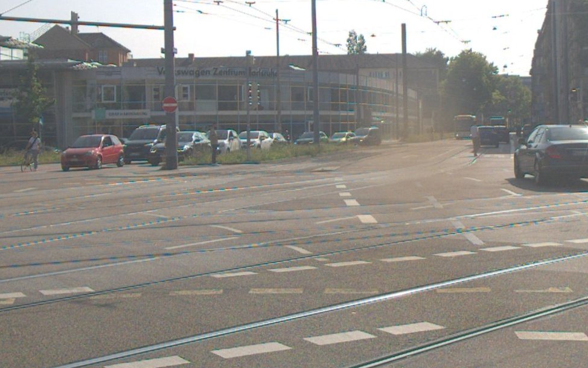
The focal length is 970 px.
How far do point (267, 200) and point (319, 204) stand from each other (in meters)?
1.97

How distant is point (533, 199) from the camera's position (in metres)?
19.8

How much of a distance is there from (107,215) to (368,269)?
349 inches

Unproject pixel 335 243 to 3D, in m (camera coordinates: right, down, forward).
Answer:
(0.54, 0.73, 12.66)

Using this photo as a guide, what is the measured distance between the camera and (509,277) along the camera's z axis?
9.54 metres

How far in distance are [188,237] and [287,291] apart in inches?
206

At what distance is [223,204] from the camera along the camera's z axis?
20312 millimetres

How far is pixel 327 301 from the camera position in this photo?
8.38 metres

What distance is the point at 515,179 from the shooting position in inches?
1006

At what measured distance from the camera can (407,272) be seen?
988 cm

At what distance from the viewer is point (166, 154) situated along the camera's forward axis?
44.0 meters

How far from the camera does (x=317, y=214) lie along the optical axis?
17.1m

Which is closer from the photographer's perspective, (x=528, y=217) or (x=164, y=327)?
(x=164, y=327)

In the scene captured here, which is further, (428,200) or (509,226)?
(428,200)

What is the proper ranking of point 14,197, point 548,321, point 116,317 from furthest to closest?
point 14,197 → point 116,317 → point 548,321

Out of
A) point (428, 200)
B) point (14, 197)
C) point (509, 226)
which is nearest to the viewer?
point (509, 226)

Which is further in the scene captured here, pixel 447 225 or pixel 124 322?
pixel 447 225

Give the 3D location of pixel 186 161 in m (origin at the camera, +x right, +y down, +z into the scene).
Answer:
(-4.66, -0.95, 42.40)

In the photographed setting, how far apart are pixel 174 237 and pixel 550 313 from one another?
7.37 m

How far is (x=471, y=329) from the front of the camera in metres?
7.20

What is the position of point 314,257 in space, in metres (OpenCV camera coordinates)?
(0.23, 0.80, 11.33)

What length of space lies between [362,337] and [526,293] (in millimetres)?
2218

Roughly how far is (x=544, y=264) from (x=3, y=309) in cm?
550
